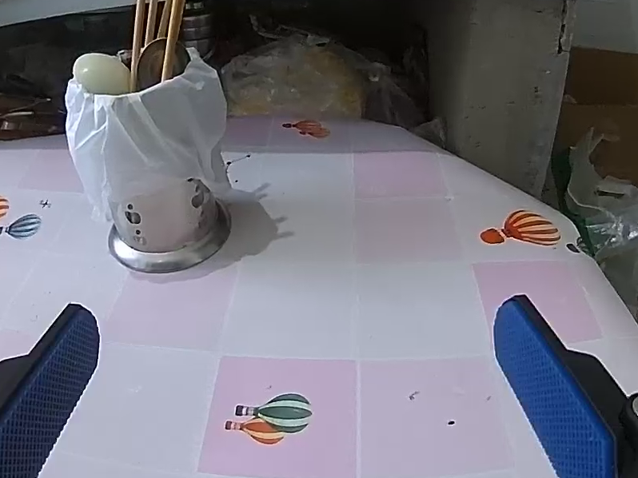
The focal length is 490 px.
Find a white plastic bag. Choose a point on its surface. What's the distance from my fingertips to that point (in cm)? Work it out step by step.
Where the fingertips would meet: pixel (296, 306), depth ≈ 12.9 cm
White plastic bag: pixel (131, 145), depth ≈ 34.5 cm
Ahead = object depth - fingertip depth = 34.5 - 12.9 = 21.6 cm
Right of the fingertips ≈ -11.8 cm
Down from the fingertips ≈ -5.5 cm
Straight-line distance = sqrt(ahead^2 + right^2 + down^2) = sqrt(21.6^2 + (-11.8)^2 + (-5.5)^2) = 25.2 cm
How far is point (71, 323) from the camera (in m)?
0.098
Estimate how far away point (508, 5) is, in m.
0.494
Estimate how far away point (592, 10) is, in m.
0.952
